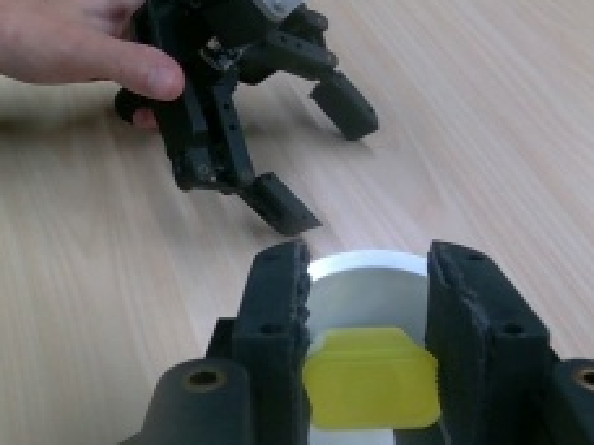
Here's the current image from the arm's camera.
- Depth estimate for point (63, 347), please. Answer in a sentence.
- Seen from the camera, point (63, 347) lies at a depth of 266mm.
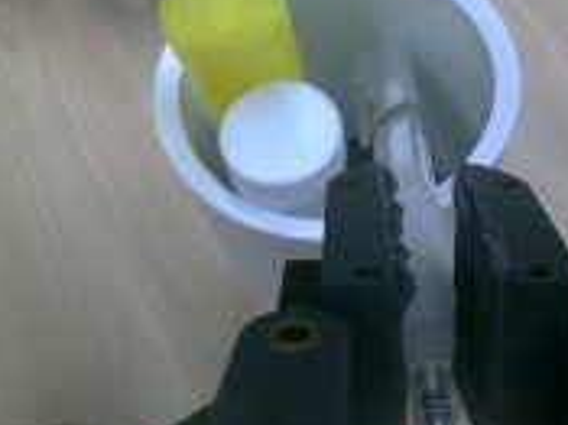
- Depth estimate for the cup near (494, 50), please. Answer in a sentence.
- Seen from the camera, the cup near (494, 50) lies at a depth of 161mm.
